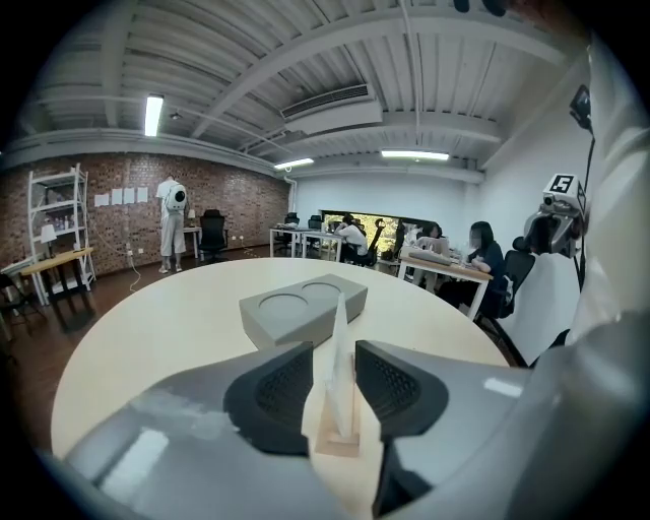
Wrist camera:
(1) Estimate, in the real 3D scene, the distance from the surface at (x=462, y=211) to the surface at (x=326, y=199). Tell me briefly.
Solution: Approximately 3.56 meters.
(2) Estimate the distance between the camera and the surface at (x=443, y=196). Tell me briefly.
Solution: 2.89 meters, roughly.
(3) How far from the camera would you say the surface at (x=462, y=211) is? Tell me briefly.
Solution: The surface at (x=462, y=211) sits about 2.74 meters away.
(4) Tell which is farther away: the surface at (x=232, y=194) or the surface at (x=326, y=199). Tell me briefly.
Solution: The surface at (x=326, y=199) is the farther one.
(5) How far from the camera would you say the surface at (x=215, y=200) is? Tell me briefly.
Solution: Maybe 3.04 meters.
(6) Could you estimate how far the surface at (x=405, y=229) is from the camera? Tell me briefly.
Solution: 3.53 meters, roughly.
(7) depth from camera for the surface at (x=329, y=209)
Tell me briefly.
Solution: 4.35 meters.
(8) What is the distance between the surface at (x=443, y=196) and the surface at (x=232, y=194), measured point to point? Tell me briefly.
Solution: The distance is about 5.12 meters.
